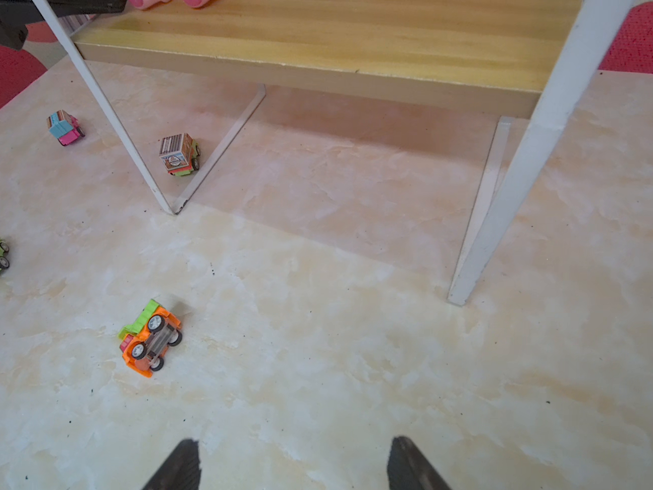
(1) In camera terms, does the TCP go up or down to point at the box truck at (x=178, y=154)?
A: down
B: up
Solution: B
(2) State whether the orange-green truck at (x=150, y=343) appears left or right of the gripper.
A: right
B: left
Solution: B
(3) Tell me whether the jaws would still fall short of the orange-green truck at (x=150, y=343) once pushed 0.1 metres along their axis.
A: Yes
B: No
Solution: A
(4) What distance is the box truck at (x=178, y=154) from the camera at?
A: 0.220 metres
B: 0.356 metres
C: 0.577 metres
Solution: B
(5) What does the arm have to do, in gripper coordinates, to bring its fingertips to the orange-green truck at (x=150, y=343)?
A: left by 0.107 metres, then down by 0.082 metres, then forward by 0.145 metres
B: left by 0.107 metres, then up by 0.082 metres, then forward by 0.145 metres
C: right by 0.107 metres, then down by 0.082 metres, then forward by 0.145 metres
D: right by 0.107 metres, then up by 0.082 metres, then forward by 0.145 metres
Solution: A
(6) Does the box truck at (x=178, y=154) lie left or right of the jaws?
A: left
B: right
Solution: A
